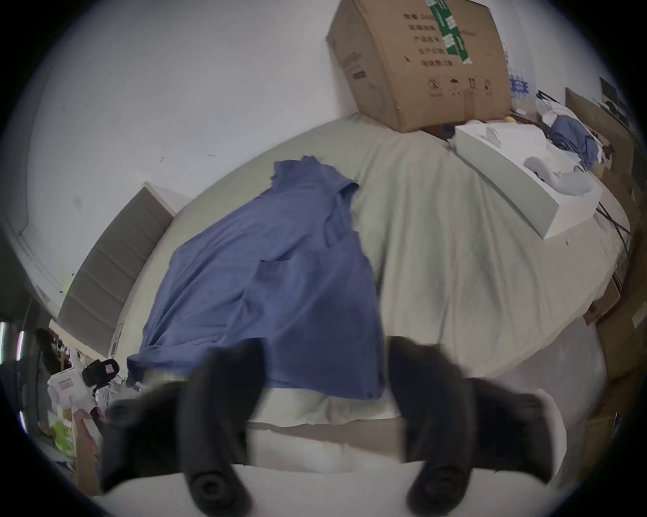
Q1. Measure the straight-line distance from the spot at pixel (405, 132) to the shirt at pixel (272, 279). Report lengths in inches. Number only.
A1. 22.5

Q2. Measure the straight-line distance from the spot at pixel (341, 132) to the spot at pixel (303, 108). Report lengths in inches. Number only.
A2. 16.8

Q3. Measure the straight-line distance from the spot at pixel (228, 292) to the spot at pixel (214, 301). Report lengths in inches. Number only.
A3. 1.4

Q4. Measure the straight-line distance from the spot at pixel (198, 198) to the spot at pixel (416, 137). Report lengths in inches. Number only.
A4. 48.9

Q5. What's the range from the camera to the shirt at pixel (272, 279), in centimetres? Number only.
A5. 28.0

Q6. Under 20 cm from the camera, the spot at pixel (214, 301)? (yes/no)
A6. No.

